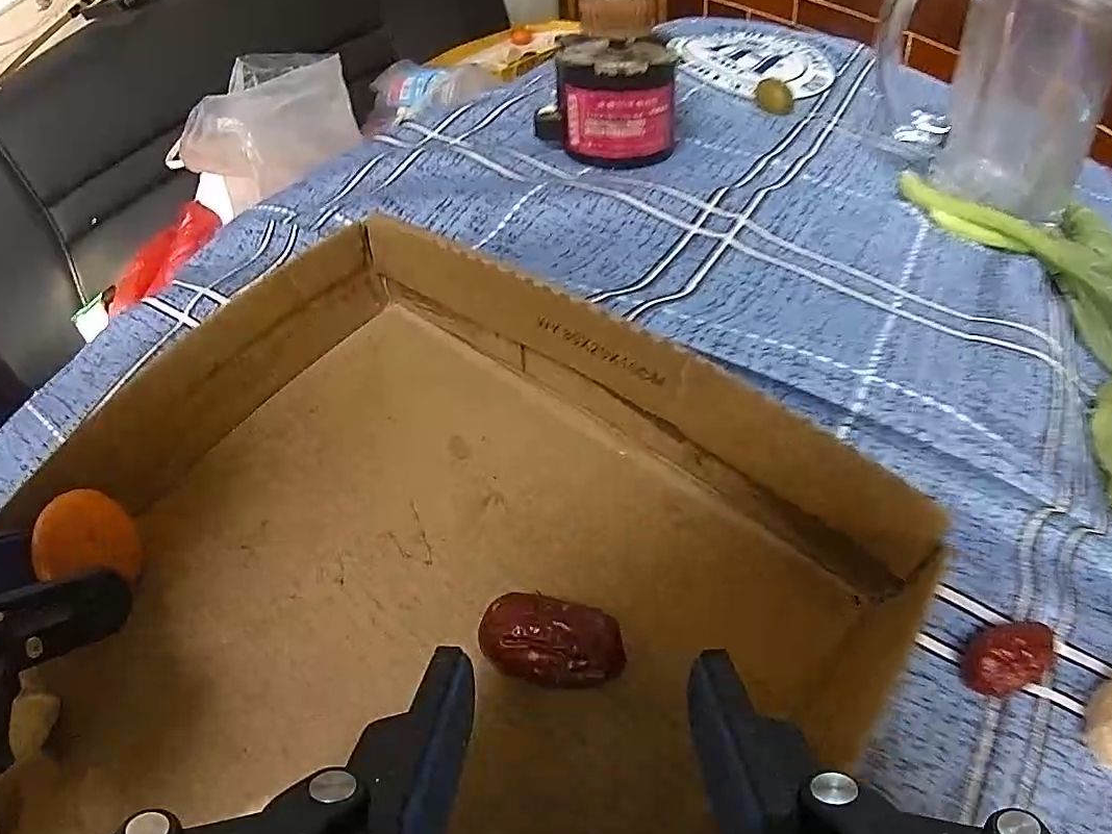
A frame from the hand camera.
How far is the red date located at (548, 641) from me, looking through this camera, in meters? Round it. Close to 0.13 meters.
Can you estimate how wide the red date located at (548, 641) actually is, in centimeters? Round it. Around 2 centimeters, I'd say.
